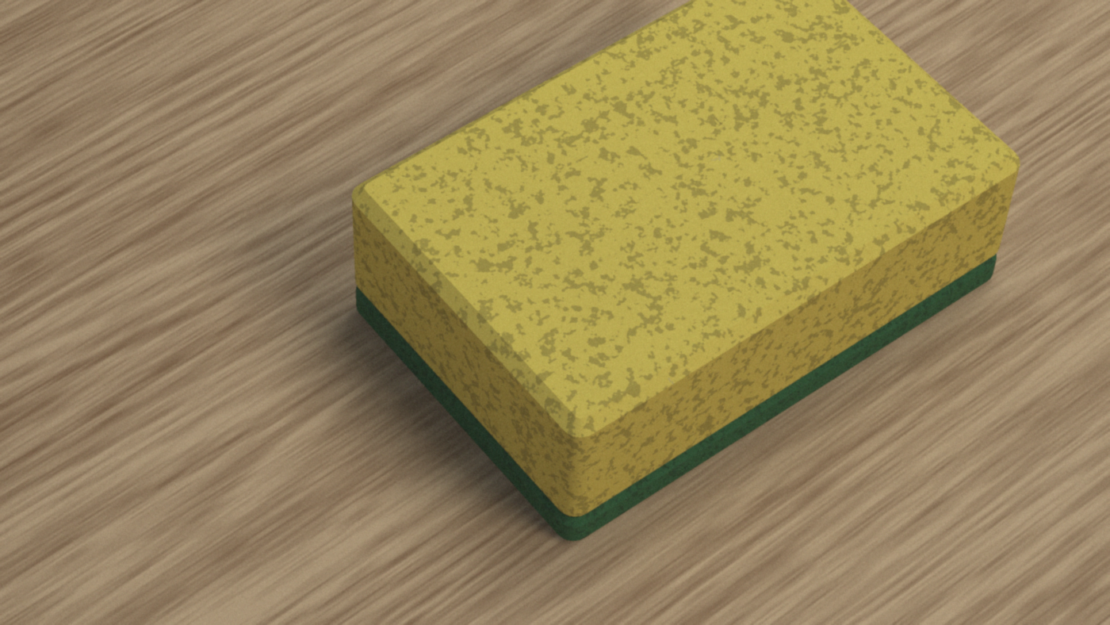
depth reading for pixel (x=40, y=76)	501 mm
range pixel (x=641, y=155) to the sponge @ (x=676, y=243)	18 mm
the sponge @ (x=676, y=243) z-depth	442 mm
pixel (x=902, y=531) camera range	449 mm
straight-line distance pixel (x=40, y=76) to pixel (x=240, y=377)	75 mm
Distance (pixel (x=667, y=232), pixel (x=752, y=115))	28 mm
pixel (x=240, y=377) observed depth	463 mm
